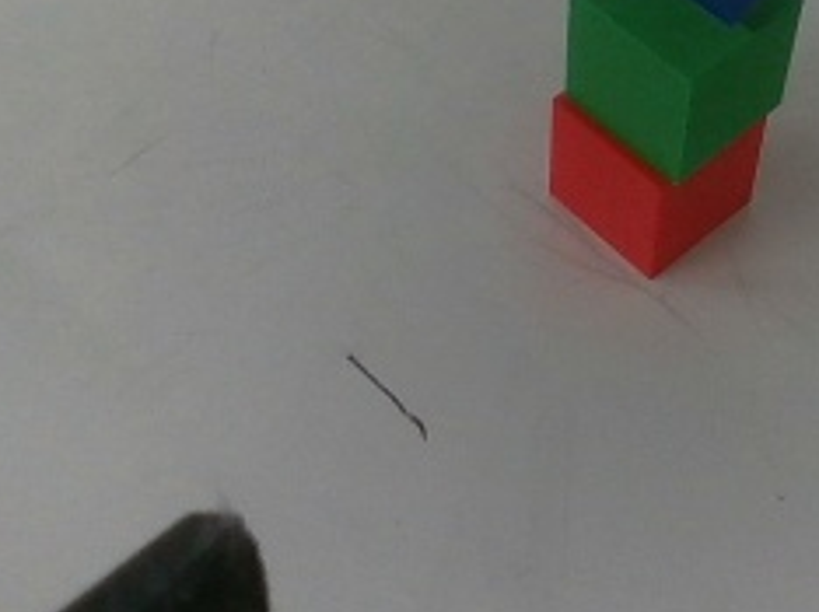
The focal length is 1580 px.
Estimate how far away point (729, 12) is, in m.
0.426
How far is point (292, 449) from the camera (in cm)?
47.1
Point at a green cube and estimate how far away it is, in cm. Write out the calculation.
Location: (677, 75)
Endpoints: (569, 56), (783, 92)
Size in the image = √((783 − 569)² + (92 − 56)²) = 217 px
True size ≈ 6.6 cm
Depth = focal length × true size / size in the image = 1580 × 6.6 / 217 = 48.1 cm
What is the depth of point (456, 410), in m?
0.483
